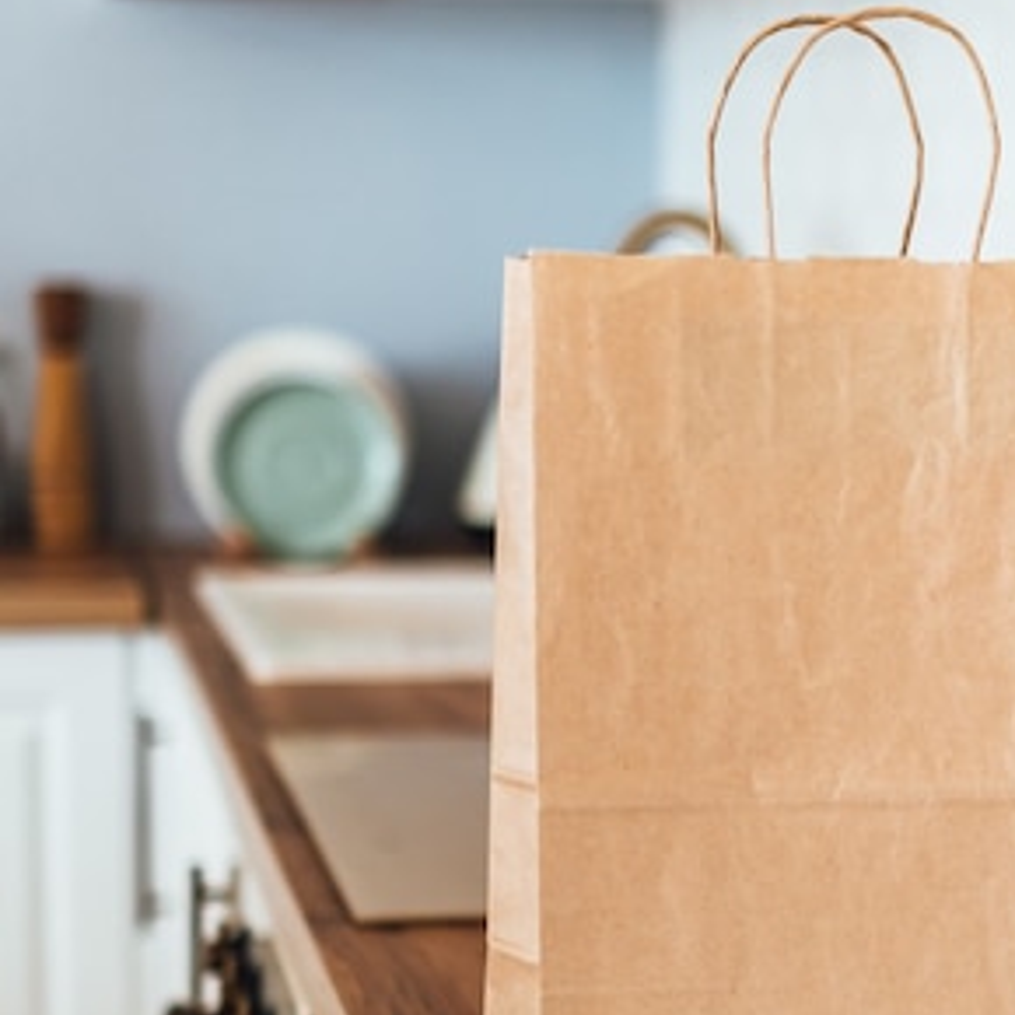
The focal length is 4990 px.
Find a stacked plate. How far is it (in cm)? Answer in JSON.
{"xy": [295, 446], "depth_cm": 396.4}
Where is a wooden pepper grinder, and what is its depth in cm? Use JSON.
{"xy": [61, 425], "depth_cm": 396.5}
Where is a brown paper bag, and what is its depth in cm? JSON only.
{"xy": [852, 726], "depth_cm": 203.2}
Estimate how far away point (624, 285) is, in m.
2.00
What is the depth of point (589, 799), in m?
2.02
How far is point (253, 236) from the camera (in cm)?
407.1
